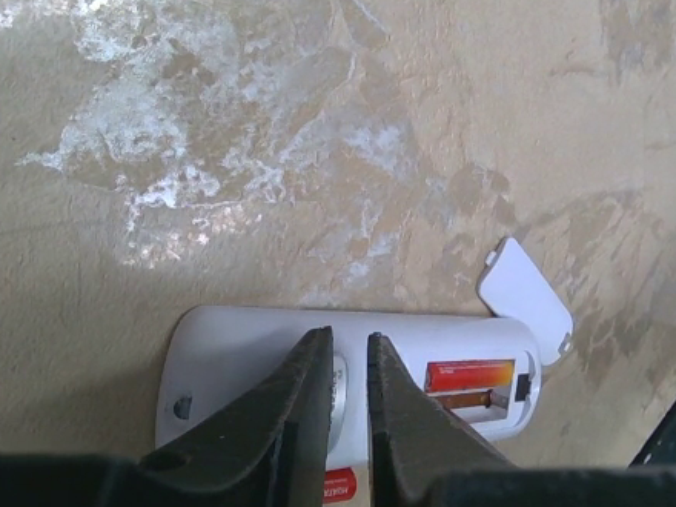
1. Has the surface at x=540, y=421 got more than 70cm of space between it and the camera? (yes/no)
No.
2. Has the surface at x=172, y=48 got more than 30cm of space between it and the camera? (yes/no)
No.
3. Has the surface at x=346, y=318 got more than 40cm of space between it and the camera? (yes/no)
No.
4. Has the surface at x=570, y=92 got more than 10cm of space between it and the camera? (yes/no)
Yes.
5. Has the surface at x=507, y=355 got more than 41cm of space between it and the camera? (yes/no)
No.
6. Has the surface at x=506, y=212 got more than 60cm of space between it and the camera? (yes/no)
No.
